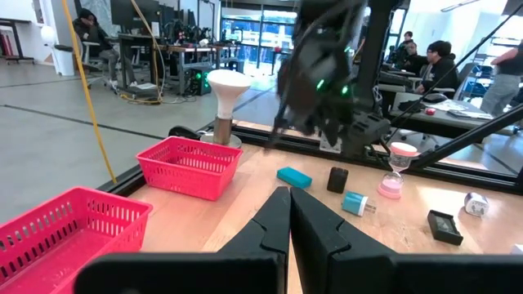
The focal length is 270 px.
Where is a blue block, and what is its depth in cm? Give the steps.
Location: (289, 175)
Endpoints: (279, 170), (309, 185)
Size in pixels = sqrt((309 - 279)**2 + (185 - 170)**2) = 34 px
Actual size ~ 6.5 cm
Distance from the camera = focal length * actual size / size in pixels = 270 * 6.5 / 34 = 51.6 cm
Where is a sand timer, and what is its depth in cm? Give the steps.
Location: (404, 151)
Endpoints: (388, 196), (406, 144)
Size in pixels = sqrt((406 - 388)**2 + (196 - 144)**2) = 55 px
Actual size ~ 10.2 cm
Distance from the camera = focal length * actual size / size in pixels = 270 * 10.2 / 55 = 50.1 cm
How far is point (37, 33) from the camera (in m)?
4.809
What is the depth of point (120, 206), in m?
0.314
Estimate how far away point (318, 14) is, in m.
0.332
